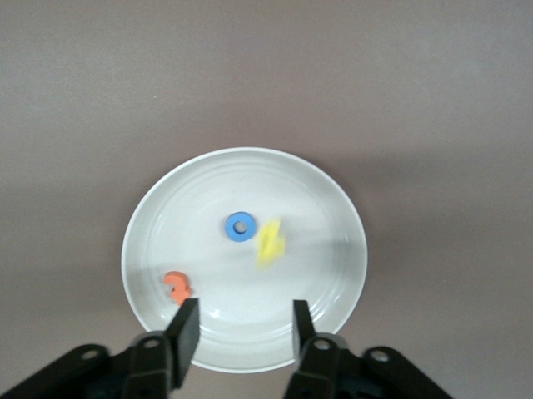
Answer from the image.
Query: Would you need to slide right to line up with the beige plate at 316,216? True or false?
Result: true
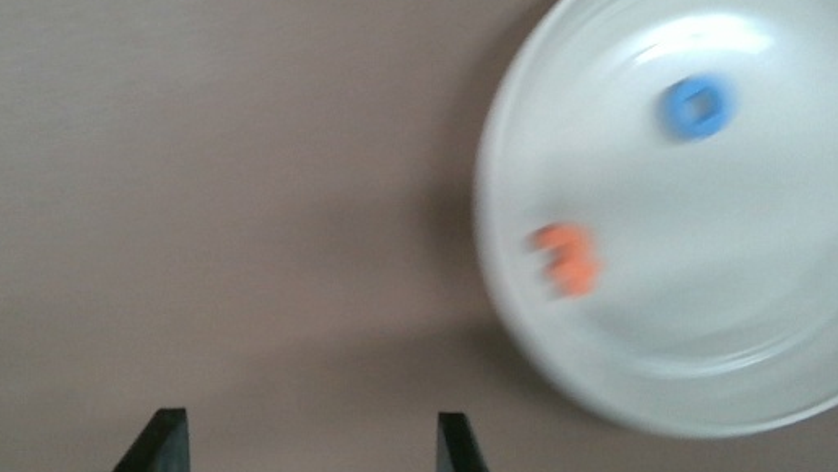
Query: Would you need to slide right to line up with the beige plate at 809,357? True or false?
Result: true
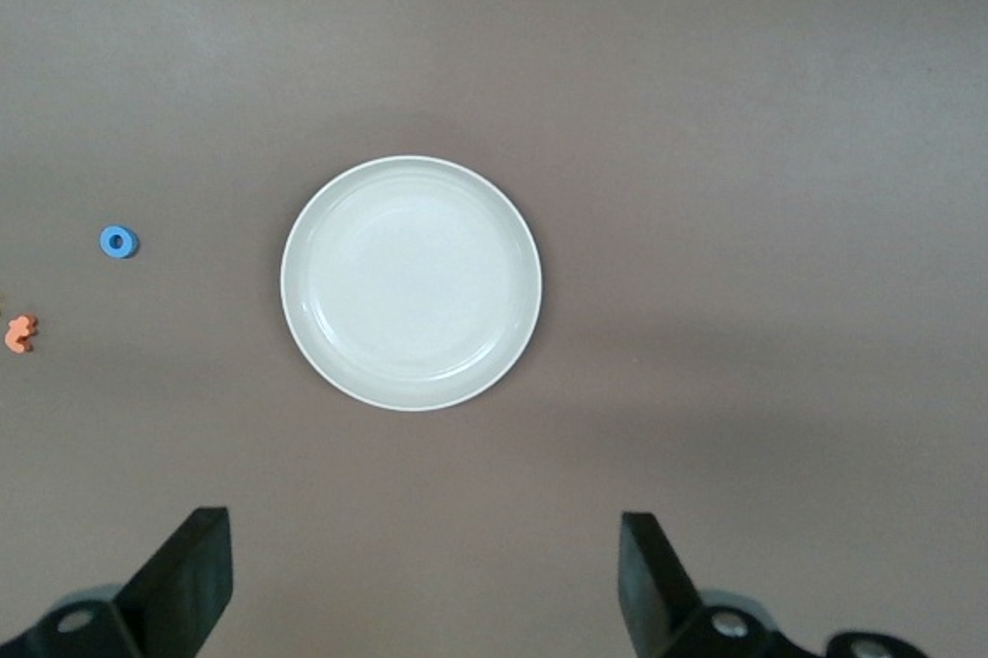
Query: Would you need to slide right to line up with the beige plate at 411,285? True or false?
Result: false
